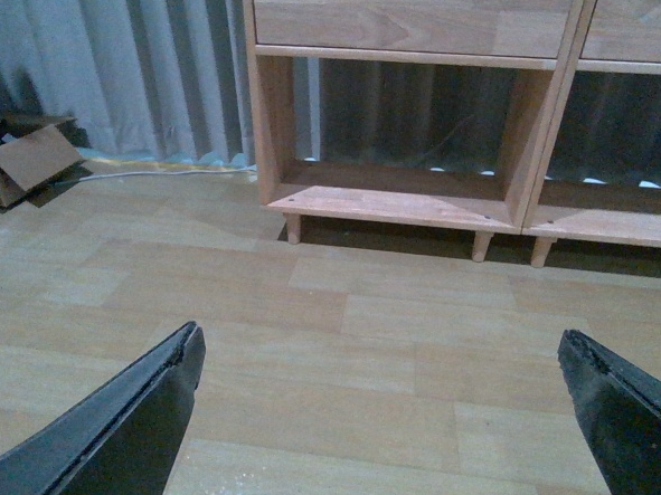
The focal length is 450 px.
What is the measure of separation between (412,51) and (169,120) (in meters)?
0.930

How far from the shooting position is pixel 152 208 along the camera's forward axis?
50.77 inches

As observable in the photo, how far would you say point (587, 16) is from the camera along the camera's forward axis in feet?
2.399

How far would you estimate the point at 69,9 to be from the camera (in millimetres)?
1283

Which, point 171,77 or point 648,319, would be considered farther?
point 171,77

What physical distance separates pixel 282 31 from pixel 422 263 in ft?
1.915

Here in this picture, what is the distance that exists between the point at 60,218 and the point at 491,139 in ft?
3.932

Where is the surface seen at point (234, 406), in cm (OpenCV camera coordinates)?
(-15.4, 25.5, 71.8)

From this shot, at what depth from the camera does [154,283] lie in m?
0.992

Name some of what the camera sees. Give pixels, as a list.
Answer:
- white cable (152, 173)

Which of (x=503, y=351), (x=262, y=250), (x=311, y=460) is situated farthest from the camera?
(x=262, y=250)

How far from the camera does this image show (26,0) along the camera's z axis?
1.282 m

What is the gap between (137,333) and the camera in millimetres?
860

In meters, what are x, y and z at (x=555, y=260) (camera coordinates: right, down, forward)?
(0.549, 0.033, 1.074)

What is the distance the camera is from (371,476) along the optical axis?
0.619 metres

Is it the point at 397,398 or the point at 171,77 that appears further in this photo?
the point at 171,77

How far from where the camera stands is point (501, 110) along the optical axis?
1161 millimetres

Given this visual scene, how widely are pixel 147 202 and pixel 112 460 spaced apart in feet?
4.446
